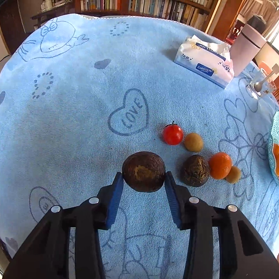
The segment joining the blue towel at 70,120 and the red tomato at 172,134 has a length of 14.4 cm.
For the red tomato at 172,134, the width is 2.9 cm.
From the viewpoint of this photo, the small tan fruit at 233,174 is 15.7 cm away.
